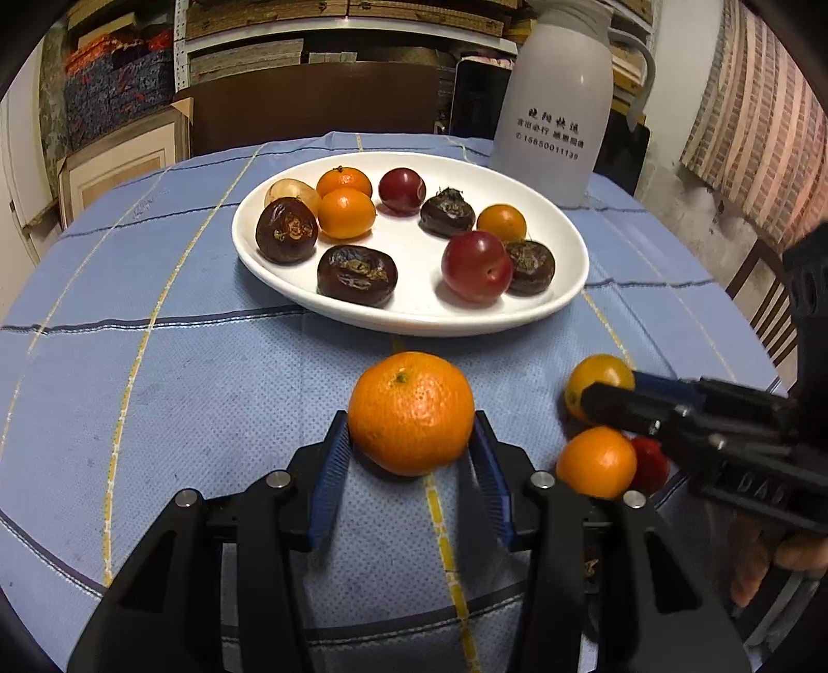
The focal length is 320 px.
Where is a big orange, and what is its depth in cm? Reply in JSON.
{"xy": [412, 405], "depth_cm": 9.9}
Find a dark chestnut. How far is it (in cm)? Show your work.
Pixel: (357, 274)
Edge pixels: (318, 266), (396, 282)
Size in the image = √((396 − 318)² + (282 − 266)²) = 80 px
Real size ≈ 4.2 cm
Distance = focal length × real size ÷ size in the image = 320 × 4.2 ÷ 80 = 16.8 cm
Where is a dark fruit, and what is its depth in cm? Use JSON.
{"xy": [533, 262], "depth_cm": 18.2}
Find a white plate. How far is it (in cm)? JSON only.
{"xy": [415, 293], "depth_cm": 18.6}
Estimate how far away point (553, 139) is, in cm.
28.1
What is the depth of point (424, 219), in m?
0.230
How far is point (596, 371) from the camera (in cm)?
13.4
